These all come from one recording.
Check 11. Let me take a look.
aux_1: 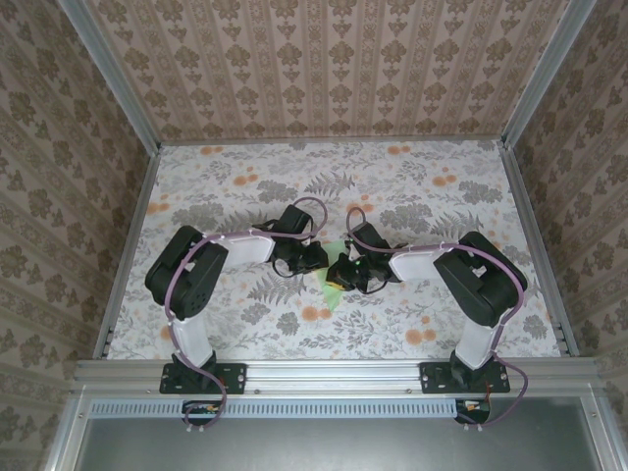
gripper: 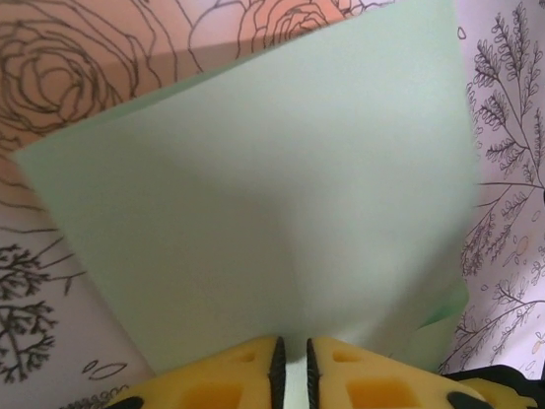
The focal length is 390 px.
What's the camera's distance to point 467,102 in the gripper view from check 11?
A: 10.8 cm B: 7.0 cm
A
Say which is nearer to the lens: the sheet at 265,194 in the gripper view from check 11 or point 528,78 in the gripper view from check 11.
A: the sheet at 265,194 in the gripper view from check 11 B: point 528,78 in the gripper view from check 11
A
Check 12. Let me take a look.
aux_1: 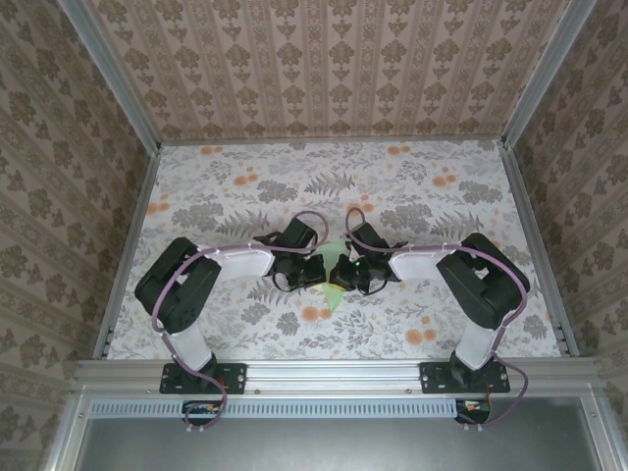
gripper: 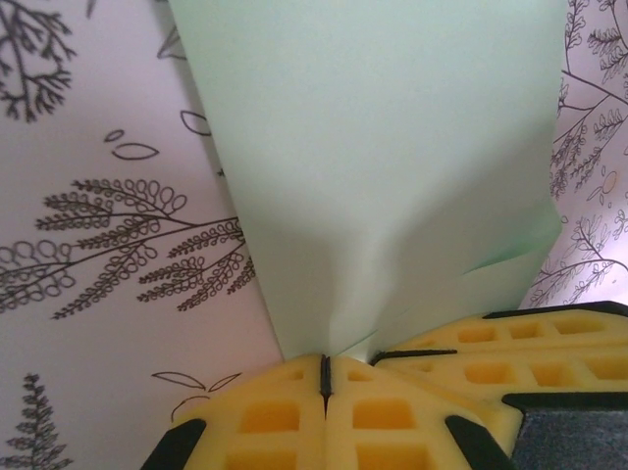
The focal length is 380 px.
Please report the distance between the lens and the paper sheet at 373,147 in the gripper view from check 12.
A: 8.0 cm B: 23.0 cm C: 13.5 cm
A
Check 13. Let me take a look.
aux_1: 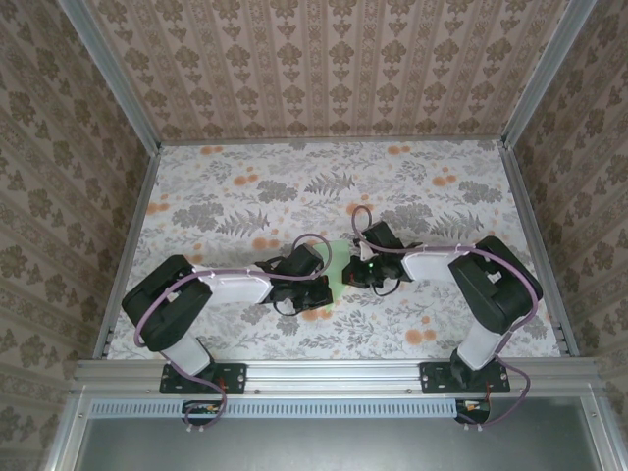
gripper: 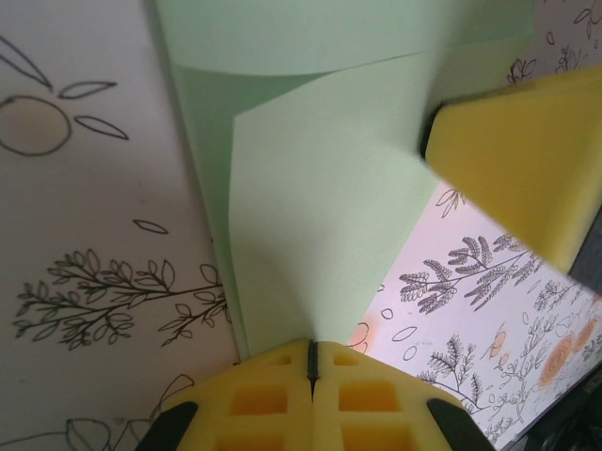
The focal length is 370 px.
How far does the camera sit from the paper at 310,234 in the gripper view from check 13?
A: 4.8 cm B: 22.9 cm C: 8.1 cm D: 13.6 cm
C
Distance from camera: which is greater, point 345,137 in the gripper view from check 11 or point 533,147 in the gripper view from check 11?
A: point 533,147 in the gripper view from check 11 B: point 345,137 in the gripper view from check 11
A
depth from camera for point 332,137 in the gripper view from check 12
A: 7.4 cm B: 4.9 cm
A
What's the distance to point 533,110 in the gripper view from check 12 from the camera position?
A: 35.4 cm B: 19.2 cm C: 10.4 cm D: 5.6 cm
C
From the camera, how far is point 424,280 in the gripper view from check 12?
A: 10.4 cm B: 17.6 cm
A
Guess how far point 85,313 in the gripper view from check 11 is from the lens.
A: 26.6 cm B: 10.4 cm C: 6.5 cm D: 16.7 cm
C
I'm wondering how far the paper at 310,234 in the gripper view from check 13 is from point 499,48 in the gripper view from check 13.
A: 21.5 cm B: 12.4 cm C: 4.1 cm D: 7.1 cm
D
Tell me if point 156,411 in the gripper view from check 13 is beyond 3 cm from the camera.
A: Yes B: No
A
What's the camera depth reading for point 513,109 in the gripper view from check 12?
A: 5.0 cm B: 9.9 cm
B
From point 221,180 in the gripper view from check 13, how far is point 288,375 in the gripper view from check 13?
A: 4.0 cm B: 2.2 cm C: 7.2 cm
A
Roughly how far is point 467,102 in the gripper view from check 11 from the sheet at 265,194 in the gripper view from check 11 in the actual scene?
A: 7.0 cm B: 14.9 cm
A
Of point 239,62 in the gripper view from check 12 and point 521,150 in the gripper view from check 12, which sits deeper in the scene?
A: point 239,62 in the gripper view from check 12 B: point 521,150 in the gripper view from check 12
B
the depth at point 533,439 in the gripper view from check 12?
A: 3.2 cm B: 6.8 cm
B
